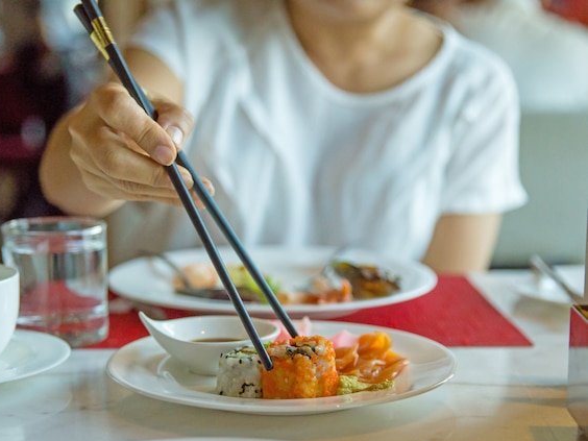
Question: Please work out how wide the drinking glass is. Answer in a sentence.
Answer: A gripper closing on the drinking glass needs an opening of about 7.1 centimetres.

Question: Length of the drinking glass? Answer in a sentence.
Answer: Measured along its longest side, the drinking glass is about 10.4 centimetres.

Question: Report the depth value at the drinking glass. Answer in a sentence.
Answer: In camera coordinates, the drinking glass has a depth of 100.2 centimetres.

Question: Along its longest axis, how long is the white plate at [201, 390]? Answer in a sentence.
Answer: The span of the white plate at [201, 390] along its longest direction is 22.1 centimetres.

